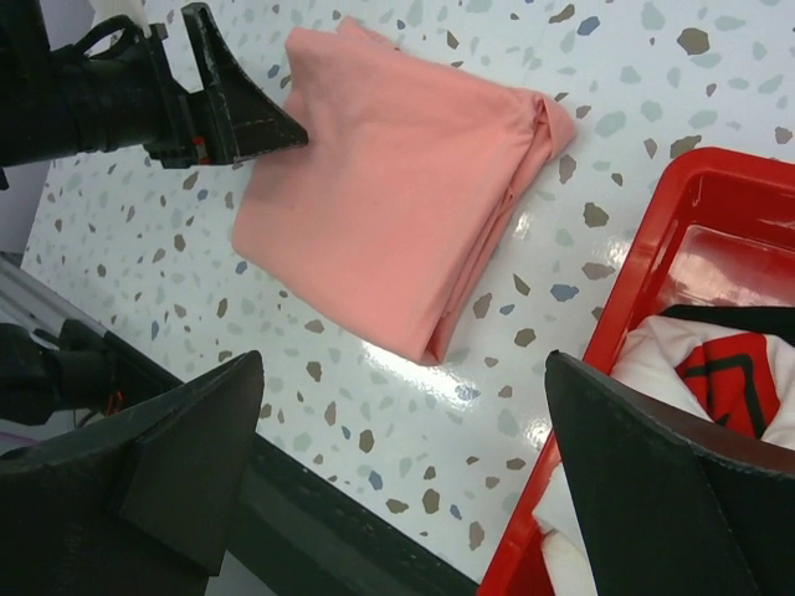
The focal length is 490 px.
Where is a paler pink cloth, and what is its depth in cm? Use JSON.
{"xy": [379, 220], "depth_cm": 38.3}
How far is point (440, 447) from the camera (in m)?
0.373
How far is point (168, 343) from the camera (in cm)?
51.5
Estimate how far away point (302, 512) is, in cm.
41.9
